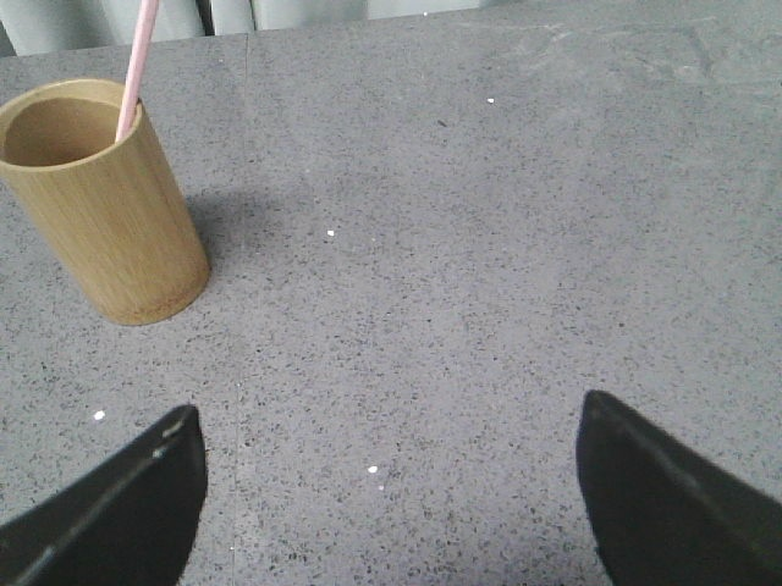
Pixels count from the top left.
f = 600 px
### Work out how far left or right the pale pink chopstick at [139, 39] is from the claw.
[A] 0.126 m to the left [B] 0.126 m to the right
[A] 0.126 m to the left

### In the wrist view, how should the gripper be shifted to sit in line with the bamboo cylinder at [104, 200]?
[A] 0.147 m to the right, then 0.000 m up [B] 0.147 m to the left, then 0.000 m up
[B] 0.147 m to the left, then 0.000 m up

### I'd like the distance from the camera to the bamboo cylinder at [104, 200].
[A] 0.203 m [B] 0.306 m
[B] 0.306 m

